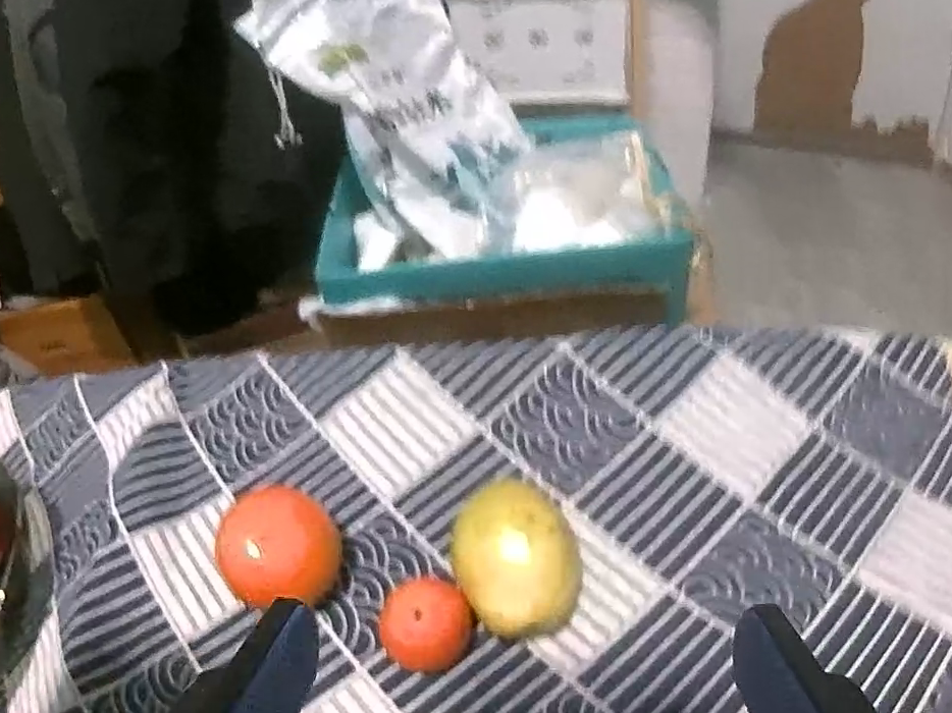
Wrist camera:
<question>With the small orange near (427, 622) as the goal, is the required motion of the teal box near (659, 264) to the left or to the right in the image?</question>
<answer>Left.</answer>
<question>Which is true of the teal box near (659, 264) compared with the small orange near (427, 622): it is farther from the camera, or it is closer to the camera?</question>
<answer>Farther.</answer>
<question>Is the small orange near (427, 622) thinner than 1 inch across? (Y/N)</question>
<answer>N.</answer>
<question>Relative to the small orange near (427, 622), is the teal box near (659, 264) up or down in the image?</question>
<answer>Up.</answer>
